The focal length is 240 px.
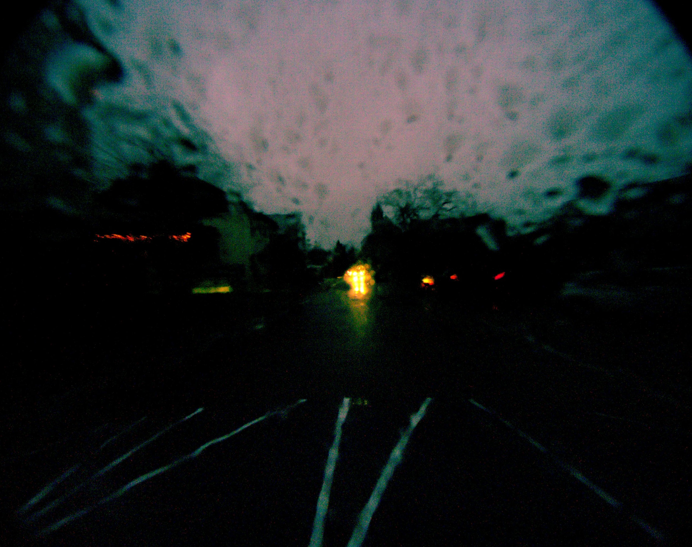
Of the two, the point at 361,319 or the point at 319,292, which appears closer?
the point at 361,319

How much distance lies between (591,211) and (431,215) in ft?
55.5

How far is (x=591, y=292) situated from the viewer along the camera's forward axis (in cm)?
725

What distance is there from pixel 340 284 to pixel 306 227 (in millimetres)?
8247

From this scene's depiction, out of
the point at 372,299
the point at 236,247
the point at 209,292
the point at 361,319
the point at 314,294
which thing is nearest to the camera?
the point at 361,319

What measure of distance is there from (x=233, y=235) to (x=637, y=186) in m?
38.8

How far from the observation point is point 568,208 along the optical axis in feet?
98.4

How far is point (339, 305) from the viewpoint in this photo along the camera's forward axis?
39.1 ft

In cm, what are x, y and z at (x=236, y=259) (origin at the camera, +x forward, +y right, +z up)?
(1881, -859, 131)

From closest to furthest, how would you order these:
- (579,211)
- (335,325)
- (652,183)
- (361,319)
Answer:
(335,325) → (361,319) → (652,183) → (579,211)

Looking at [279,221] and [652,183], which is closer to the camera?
[652,183]

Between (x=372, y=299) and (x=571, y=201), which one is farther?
(x=571, y=201)

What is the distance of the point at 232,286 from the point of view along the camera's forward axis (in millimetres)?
15813

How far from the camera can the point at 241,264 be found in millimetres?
18901

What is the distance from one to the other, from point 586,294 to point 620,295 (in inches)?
28.8

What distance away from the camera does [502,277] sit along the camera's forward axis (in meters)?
16.3

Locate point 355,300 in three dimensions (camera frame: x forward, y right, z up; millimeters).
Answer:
(13775, 442, -1362)

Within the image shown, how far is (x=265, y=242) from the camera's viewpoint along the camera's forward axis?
24.6 meters

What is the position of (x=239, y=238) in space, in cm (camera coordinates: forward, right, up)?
(1872, -831, 293)

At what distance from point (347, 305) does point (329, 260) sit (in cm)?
4952

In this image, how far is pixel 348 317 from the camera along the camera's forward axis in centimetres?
877

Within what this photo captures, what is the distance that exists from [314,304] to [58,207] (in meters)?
8.90

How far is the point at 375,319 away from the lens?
833 centimetres
